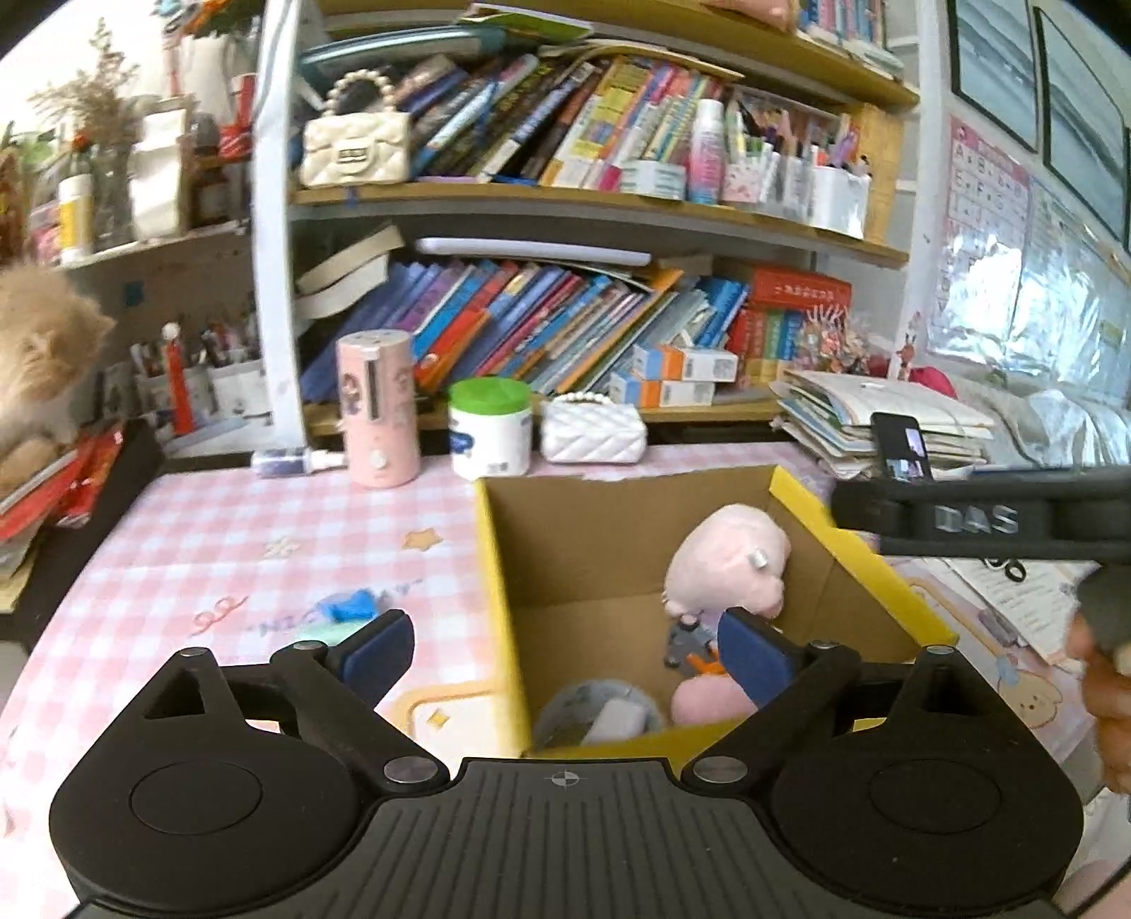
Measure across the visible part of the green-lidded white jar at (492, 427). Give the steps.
Actual span ≈ 9.3 cm
Edge pixels: (449, 430), (532, 426)
Span in the image = √((532 - 449)² + (430 - 426)²) = 83 px
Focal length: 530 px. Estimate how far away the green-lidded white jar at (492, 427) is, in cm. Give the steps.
Depth = focal length · actual span / span in the image = 530 · 9.3 / 83 = 59.4 cm
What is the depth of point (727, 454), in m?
0.725
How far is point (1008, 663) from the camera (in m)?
0.354
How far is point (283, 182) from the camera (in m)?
0.453
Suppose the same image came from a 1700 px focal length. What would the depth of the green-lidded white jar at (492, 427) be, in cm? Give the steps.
Depth = focal length · actual span / span in the image = 1700 · 9.3 / 83 = 190.5 cm
